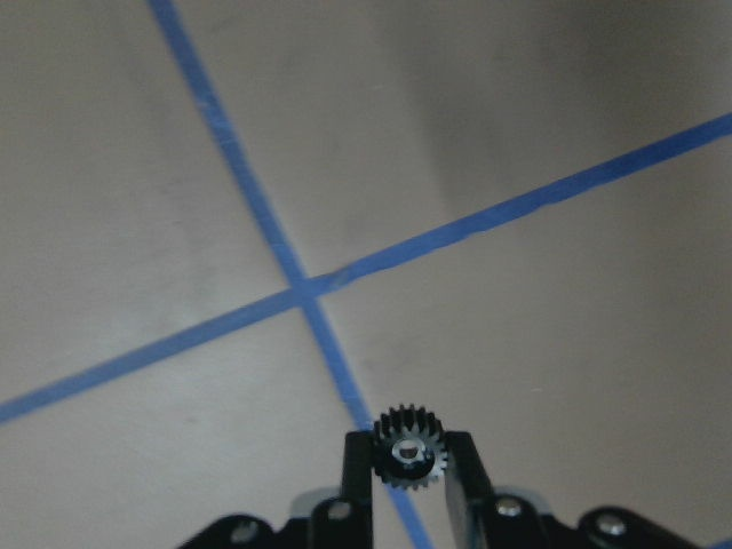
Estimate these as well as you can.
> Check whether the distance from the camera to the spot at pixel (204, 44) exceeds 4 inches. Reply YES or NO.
YES
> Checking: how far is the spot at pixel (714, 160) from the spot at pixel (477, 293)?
5.0 inches
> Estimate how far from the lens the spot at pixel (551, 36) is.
9.2 inches
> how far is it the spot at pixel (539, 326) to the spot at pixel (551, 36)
5.4 inches
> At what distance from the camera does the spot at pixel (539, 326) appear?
10.6 inches
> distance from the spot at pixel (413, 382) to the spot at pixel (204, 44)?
7.4 inches
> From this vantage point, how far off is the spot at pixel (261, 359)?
10.5 inches
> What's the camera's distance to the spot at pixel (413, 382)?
10.8 inches
